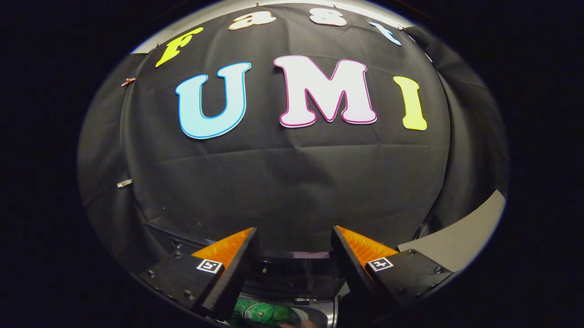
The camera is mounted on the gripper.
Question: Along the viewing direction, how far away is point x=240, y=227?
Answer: approx. 55.2 cm

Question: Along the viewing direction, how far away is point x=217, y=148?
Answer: approx. 46.6 cm

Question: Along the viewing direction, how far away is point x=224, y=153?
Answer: approx. 47.3 cm

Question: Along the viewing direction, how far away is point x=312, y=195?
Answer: approx. 52.9 cm

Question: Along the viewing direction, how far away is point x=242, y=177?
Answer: approx. 49.9 cm

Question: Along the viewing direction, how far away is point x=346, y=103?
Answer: approx. 45.1 cm

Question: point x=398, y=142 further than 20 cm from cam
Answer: yes

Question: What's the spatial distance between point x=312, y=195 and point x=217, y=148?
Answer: approx. 39.0 cm

